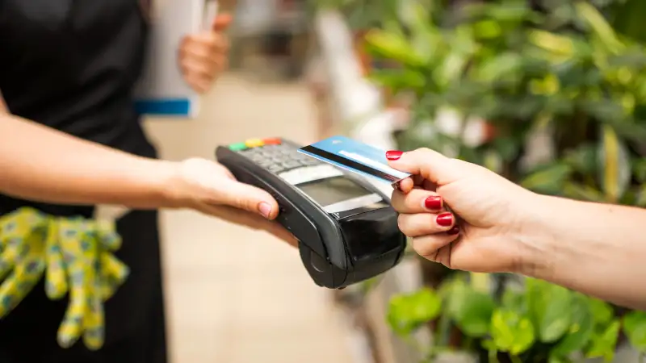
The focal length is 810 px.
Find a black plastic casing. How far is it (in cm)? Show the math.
Position in the image: (329, 227)
Opposite edges: (216, 154), (392, 267)
Apparent size = sqrt((392 - 216)^2 + (267 - 154)^2) = 209 px
Physical size: about 14.5 cm
Depth = focal length * physical size / apparent size = 810 * 14.5 / 209 = 56.2 cm
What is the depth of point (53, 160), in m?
0.593
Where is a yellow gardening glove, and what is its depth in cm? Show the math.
Position in the image: (83, 276)
Opposite edges: (83, 219), (88, 347)
Apparent size = sqrt((88 - 83)^2 + (347 - 219)^2) = 128 px
Physical size: about 10.7 cm
Depth = focal length * physical size / apparent size = 810 * 10.7 / 128 = 67.7 cm
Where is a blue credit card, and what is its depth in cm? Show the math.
Position in the image: (354, 158)
Opposite edges: (300, 148), (409, 175)
Apparent size = sqrt((409 - 300)^2 + (175 - 148)^2) = 112 px
Physical size: about 7.7 cm
Depth = focal length * physical size / apparent size = 810 * 7.7 / 112 = 55.7 cm
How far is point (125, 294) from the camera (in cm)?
78.6
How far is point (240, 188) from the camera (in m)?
0.587
